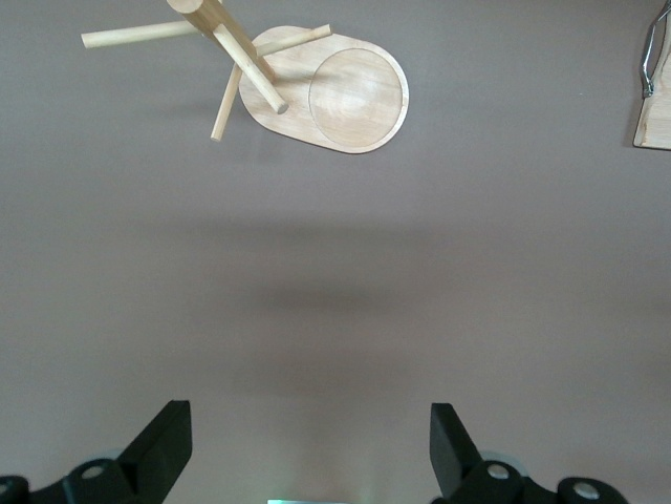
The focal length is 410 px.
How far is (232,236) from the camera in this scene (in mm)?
563

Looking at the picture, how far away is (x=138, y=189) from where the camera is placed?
54.4 cm

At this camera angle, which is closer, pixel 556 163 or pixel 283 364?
pixel 556 163

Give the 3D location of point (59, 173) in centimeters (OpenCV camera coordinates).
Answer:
(-37.3, -11.0, 53.7)

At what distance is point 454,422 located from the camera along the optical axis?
13.2cm

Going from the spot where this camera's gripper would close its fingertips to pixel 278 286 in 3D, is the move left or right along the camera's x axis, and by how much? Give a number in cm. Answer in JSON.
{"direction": "left", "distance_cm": 7.6}

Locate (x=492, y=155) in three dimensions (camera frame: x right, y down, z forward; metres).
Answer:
(0.205, -0.134, 0.540)

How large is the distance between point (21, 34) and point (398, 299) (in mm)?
588

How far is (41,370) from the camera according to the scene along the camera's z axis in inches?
24.11

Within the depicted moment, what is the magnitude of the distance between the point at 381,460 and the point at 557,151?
53.9 cm

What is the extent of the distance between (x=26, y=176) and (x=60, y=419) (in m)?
0.38

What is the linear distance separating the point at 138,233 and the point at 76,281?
4.79 inches

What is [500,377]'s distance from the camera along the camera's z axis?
62.8 centimetres

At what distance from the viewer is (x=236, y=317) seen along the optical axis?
595 millimetres

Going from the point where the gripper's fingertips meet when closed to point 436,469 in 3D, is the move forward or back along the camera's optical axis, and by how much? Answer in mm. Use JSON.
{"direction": "back", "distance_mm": 24}

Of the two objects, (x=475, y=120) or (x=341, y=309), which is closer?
(x=475, y=120)

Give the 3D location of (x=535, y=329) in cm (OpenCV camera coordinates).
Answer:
(29.5, 10.9, 60.7)

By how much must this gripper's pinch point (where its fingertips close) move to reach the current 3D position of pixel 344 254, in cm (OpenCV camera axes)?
(1.8, -6.5, 40.8)

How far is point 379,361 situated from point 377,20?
18.33 inches

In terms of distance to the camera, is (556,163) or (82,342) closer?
(556,163)

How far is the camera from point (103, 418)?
63.6 cm

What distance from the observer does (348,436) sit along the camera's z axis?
2.139 feet

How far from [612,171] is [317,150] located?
1.318ft

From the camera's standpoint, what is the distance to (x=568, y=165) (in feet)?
1.79

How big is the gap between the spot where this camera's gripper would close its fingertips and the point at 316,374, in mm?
473
